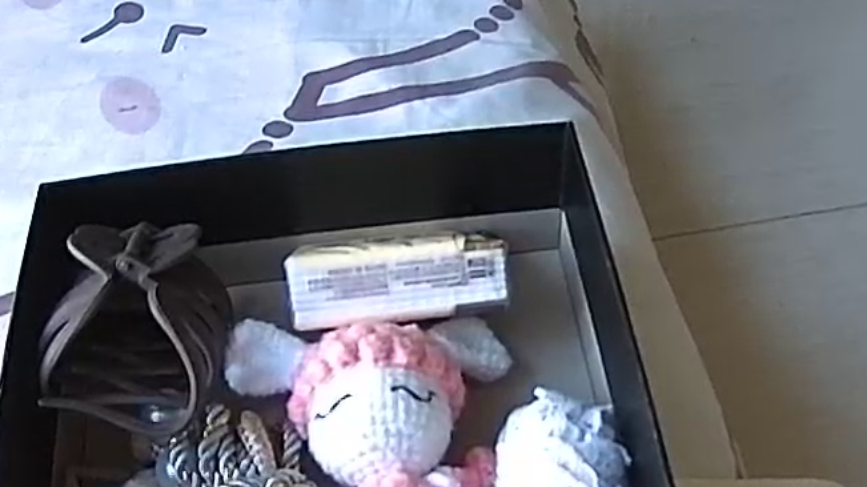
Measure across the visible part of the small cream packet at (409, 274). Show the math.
Actual size ≈ 7.5 cm
Endpoints: (288, 286), (506, 266)
Size in the image = √((506 − 288)² + (286 − 266)²) = 219 px
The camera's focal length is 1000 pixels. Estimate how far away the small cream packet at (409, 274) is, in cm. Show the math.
Distance = focal length × actual size ÷ size in the image = 1000 × 7.5 ÷ 219 = 34.2 cm
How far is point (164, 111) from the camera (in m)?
0.45
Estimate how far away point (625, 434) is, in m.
0.31
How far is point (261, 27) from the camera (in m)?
0.49
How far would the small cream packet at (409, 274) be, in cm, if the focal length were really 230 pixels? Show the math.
Distance = focal length × actual size ÷ size in the image = 230 × 7.5 ÷ 219 = 7.9 cm
